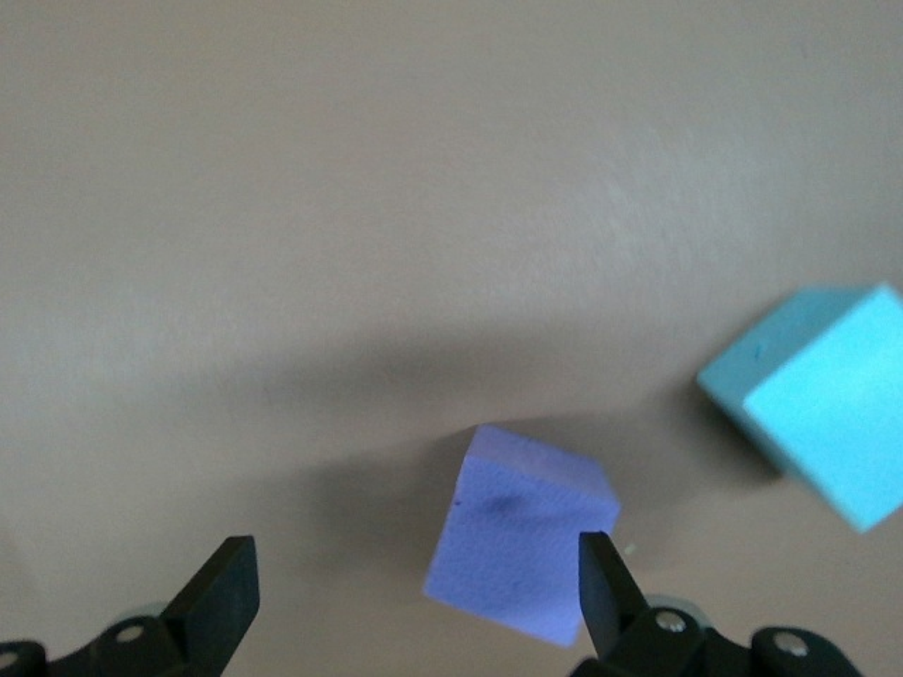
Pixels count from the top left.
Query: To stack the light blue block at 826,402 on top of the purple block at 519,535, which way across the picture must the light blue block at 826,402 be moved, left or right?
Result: left
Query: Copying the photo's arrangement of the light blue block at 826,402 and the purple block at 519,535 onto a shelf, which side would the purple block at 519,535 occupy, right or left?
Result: left
